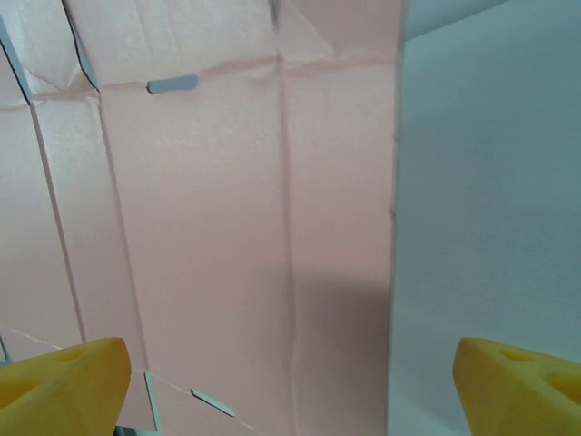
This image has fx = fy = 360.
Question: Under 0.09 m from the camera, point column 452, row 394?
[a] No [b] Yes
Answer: a

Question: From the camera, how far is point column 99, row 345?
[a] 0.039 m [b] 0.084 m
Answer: b

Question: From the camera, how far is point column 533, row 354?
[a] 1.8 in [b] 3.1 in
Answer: b

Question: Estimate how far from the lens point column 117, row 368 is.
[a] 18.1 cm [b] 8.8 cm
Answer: b

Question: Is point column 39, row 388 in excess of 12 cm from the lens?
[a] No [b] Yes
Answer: a

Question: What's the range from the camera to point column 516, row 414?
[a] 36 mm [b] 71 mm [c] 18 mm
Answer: b

